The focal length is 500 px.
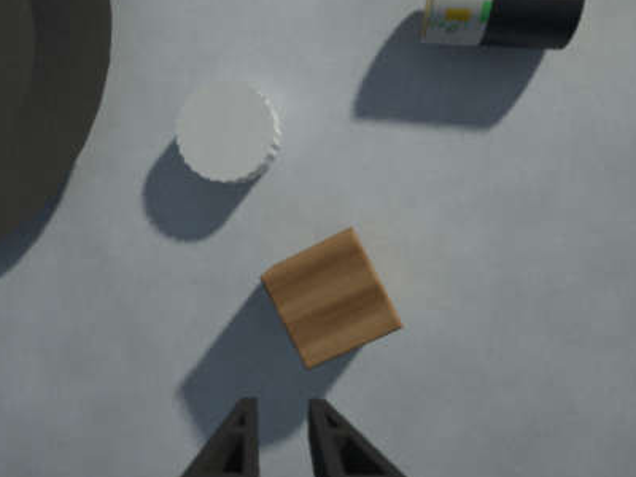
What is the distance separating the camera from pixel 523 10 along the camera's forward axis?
7.21 inches

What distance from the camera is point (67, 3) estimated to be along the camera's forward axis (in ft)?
0.67

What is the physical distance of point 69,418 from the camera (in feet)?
0.76

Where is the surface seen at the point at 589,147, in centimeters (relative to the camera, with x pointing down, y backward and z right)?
(-3.6, -21.0, 10.3)

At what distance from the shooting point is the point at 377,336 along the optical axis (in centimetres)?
18.1

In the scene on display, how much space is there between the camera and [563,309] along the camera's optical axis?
0.21 meters

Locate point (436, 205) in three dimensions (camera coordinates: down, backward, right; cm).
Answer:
(-1.4, -21.4, 4.7)

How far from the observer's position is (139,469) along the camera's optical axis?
9.04 inches

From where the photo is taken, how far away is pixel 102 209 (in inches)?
8.75

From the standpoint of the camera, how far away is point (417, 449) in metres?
0.22
